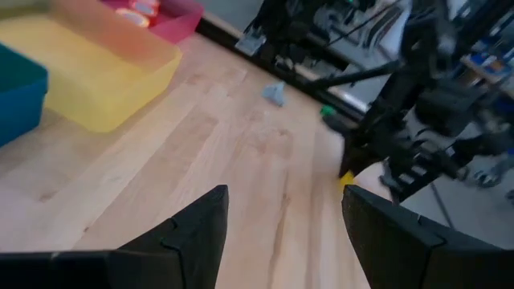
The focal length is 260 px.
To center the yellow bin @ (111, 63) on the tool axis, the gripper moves 0.253 metres left and 0.040 metres up.
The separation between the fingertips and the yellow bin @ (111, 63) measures 0.430 metres.
